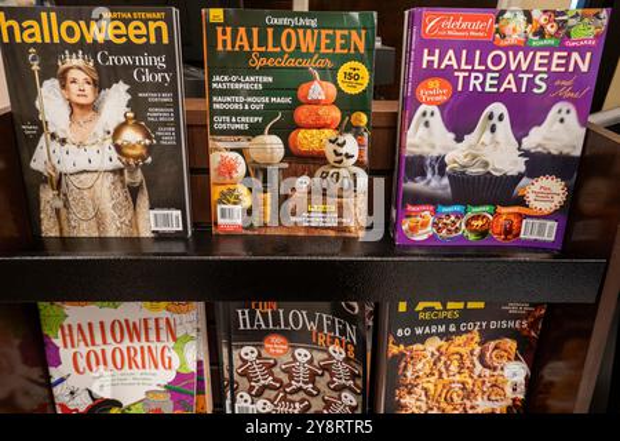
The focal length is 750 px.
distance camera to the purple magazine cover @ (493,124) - 86.4 centimetres
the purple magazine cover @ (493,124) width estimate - 21.4 centimetres
